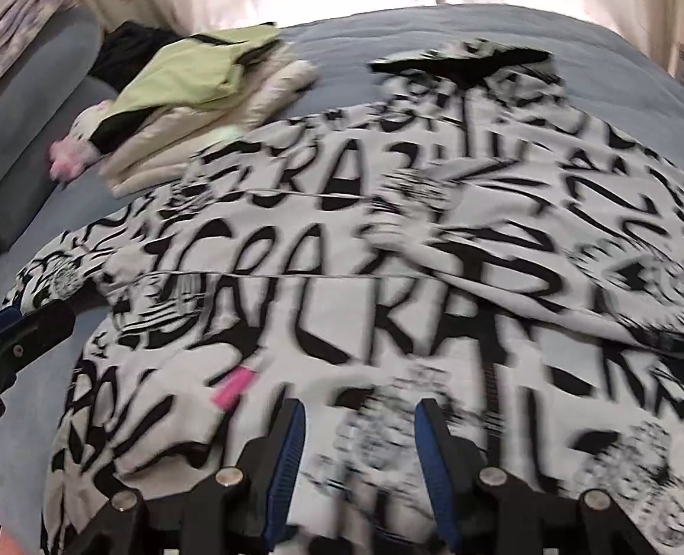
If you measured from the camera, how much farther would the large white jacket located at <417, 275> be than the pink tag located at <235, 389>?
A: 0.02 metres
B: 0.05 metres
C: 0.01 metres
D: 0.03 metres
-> B
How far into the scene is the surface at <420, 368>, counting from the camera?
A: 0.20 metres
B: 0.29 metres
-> A
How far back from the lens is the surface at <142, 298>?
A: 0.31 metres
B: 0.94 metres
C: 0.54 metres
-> A
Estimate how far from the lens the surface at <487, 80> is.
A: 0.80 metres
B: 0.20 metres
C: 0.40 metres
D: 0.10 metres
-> C
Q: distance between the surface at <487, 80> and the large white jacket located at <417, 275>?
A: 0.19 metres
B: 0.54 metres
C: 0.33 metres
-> C
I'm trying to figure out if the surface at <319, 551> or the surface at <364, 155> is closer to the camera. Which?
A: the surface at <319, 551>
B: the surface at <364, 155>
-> A
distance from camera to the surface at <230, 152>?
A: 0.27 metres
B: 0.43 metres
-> B
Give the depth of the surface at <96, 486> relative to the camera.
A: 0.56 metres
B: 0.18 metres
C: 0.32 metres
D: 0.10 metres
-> B
